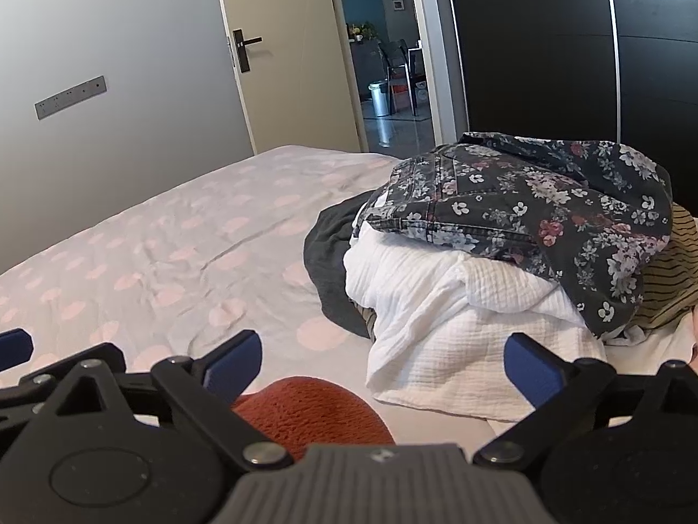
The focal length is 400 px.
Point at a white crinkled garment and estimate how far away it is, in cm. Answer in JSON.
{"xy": [446, 308], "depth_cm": 45.2}
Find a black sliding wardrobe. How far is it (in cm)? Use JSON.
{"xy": [635, 38], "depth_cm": 117.6}
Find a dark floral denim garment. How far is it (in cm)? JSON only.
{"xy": [532, 205], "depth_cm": 45.9}
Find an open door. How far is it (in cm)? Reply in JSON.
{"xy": [273, 27], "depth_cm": 208.4}
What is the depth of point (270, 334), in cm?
57.1
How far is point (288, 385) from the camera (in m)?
0.320
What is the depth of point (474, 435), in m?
0.379
